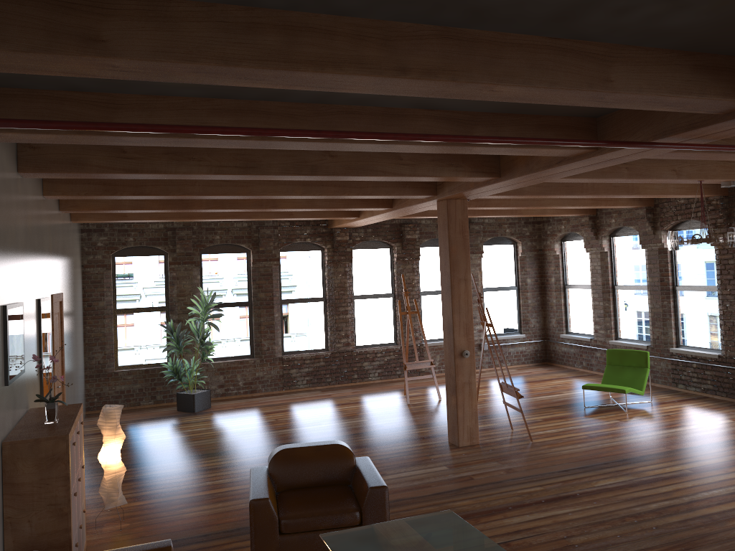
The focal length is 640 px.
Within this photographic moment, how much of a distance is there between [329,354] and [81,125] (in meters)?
9.51

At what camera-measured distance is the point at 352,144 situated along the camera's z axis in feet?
14.7

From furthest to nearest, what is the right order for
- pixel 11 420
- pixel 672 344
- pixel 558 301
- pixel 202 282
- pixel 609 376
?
pixel 558 301 > pixel 202 282 > pixel 672 344 > pixel 609 376 > pixel 11 420

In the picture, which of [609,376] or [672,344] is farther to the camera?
[672,344]

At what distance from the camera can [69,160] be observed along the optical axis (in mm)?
5155

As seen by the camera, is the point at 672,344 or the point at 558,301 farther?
the point at 558,301

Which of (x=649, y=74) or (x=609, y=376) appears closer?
(x=649, y=74)

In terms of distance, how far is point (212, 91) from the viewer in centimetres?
397

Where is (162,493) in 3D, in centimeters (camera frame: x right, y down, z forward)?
(-214, 258, 664)

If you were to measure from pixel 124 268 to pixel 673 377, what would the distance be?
9.68 metres

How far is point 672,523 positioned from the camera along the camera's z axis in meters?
5.33

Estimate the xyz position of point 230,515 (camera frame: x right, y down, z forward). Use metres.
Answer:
(-1.28, 2.52, 5.94)

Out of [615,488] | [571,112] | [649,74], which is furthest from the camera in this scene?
[615,488]

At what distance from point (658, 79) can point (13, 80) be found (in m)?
3.61

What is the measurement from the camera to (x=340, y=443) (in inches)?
219

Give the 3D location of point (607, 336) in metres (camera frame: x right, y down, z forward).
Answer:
(4.63, 1.73, 12.25)

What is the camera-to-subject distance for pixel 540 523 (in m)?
5.45

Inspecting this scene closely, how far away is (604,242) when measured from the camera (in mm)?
12236

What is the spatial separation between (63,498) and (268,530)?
4.75 feet

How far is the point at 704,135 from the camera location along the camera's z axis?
4.53 meters

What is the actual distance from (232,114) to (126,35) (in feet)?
5.25

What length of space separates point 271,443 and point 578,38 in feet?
22.1

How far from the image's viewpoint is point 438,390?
10.8 metres
